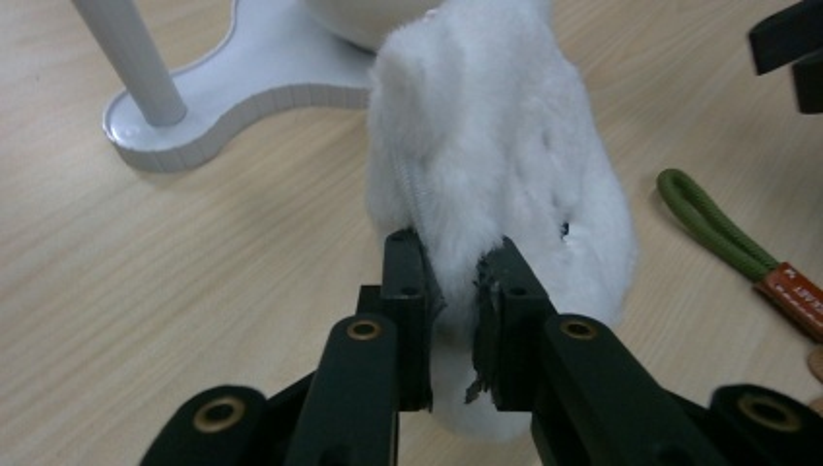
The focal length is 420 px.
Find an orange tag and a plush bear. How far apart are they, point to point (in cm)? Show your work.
Orange tag: pixel (787, 286), depth ≈ 18.5 cm
Plush bear: pixel (490, 167), depth ≈ 9.7 cm
Difference across the image ≈ 15.4 cm
Depth difference = 18.5 − 9.7 = 8.8 cm
Straight-line distance = √(difference across the image² + depth difference²) = √(15.4² + 8.8²) = 17.7 cm
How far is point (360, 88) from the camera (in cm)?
23.0
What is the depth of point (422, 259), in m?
0.091
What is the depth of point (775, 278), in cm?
18.7
